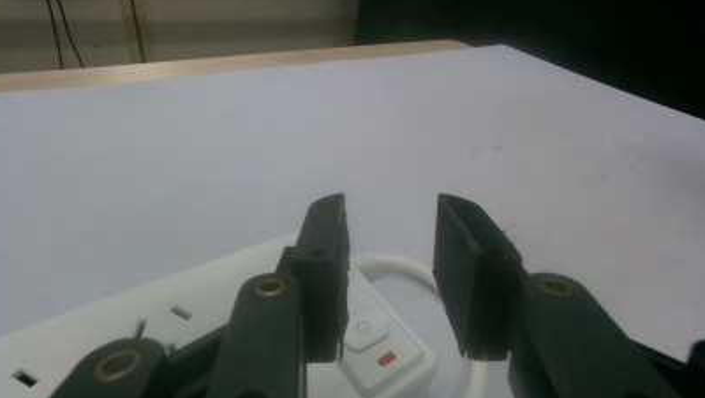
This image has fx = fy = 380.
camera depth of point (57, 289)	16.4 centimetres
nearer of the small white rocker switch near (369, 330) and point (482, 346)	Point (482, 346)
nearer to lens (point (256, 76) / point (453, 74))	Point (256, 76)
the small white rocker switch near (369, 330) distance from point (108, 99)	28.9 centimetres
distance between point (83, 279) and point (482, 346)	17.4 centimetres
